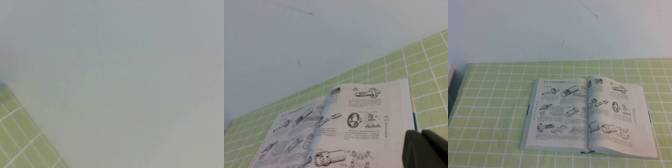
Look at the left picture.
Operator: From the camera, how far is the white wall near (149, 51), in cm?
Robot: 56
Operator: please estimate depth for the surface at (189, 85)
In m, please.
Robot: 0.57
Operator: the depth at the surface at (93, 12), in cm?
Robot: 55
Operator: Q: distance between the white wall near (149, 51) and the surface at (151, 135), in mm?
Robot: 131
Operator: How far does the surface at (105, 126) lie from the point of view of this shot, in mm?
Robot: 607
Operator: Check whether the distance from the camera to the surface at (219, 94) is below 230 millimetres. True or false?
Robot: False
